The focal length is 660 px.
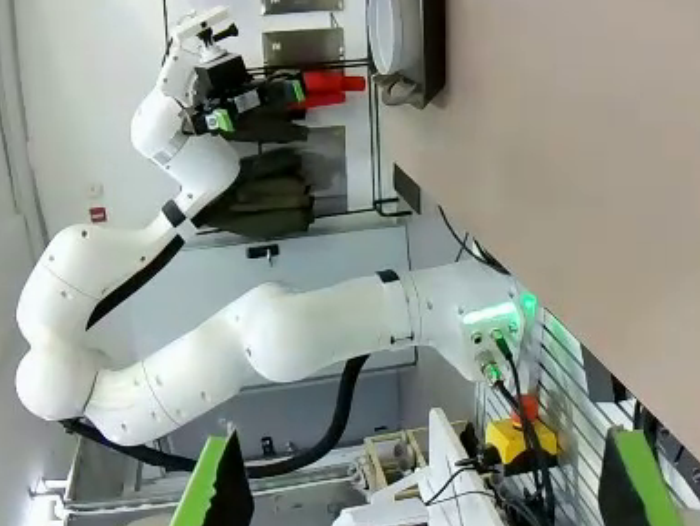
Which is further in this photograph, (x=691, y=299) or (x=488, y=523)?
(x=488, y=523)

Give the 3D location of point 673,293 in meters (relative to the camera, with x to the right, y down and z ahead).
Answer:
(0.182, 0.018, 0.342)

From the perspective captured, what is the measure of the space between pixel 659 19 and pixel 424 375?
14.976 ft

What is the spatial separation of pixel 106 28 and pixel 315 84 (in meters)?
1.305

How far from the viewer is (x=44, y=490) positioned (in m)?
3.666

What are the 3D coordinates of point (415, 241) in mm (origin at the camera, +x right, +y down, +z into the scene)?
(436, -146, 4399)

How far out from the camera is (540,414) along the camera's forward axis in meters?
0.895

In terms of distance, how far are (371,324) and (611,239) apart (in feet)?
1.688

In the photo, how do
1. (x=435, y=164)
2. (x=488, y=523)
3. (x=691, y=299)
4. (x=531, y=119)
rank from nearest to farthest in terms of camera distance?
(x=691, y=299) < (x=531, y=119) < (x=435, y=164) < (x=488, y=523)

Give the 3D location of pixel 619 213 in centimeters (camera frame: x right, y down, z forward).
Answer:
(16.8, -3.1, 39.0)

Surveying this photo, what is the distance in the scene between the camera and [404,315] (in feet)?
2.943

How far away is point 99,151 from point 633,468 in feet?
13.559

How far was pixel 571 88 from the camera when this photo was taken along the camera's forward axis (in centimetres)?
42.6

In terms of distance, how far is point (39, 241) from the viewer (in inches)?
154.01

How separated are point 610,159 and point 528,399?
1.803 feet

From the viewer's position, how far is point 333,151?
13.703 ft

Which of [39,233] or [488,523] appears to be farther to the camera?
[39,233]

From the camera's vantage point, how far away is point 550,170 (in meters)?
0.481

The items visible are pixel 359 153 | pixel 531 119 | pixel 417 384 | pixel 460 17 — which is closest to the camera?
pixel 531 119

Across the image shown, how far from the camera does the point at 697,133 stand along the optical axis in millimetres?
302

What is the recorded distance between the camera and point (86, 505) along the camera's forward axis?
3.585 metres

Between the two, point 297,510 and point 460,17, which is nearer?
point 460,17

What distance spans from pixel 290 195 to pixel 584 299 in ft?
12.217
